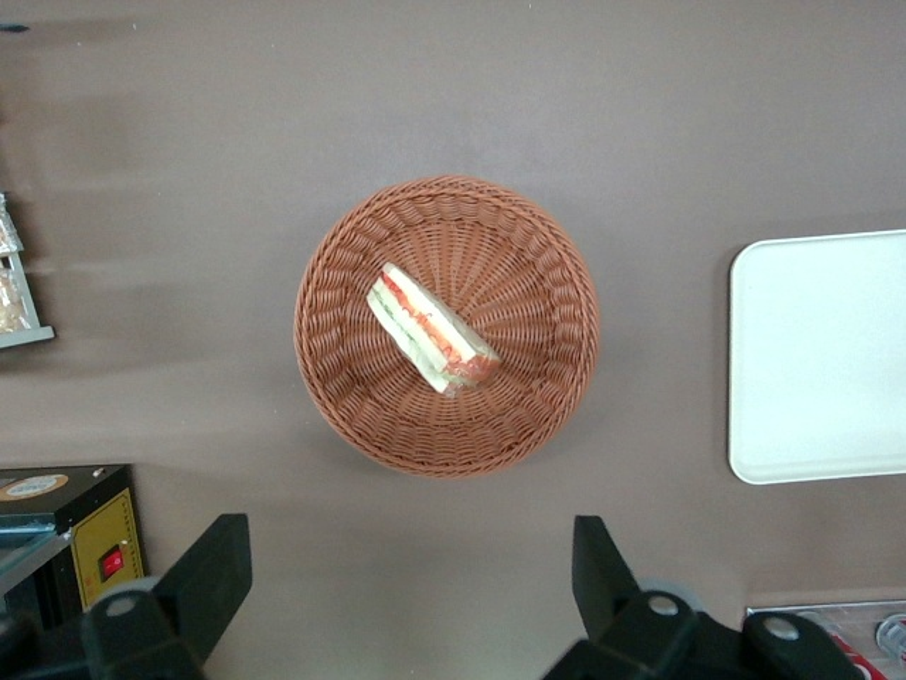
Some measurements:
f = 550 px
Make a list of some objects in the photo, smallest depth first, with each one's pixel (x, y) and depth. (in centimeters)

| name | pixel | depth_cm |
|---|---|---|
| wrapped sandwich | [443, 349] | 46.4 |
| black and yellow machine | [70, 536] | 50.5 |
| clear plastic package | [10, 242] | 53.9 |
| light blue rack | [12, 269] | 54.5 |
| clear plastic package | [13, 315] | 54.9 |
| brown wicker basket | [499, 259] | 55.3 |
| white tray | [817, 369] | 58.5 |
| clear plastic package | [854, 626] | 63.2 |

